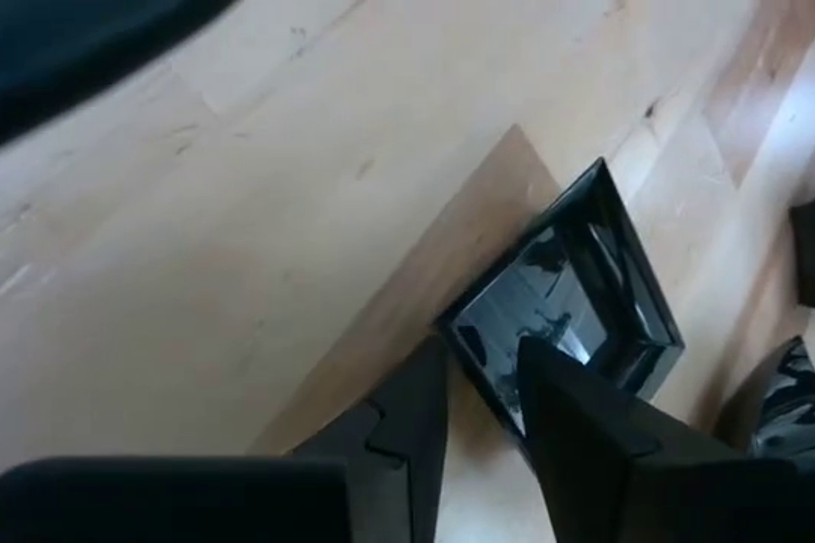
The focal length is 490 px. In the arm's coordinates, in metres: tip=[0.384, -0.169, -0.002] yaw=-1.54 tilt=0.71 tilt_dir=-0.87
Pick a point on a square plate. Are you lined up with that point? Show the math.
Square plate: at (566, 309)
Where the gripper would land if lowered straight down: (485, 361)
Error right in the image ≈ 0.025 m
Error up in the image ≈ 0.011 m
Image right, in the arm's axes = (cos(yaw), sin(yaw)) = (cos(-1.54), sin(-1.54)) = (0.031, -1.000)
Image up, in the arm's axes = (-sin(yaw), cos(yaw)) = (1.000, 0.031)
Move = error right * image right + error up * image up = 0.025 * (0.031, -1.000) + 0.011 * (1.000, 0.031) = (0.012, -0.025) m
Goal = tip + move = (0.384, -0.169) + (0.012, -0.025) = (0.396, -0.194) m
Length of the move = sqrt(0.012^2 + (-0.025)^2) = 0.028 m
Lined up (within 0.02 m)? 0.028 >= 0.02, so no
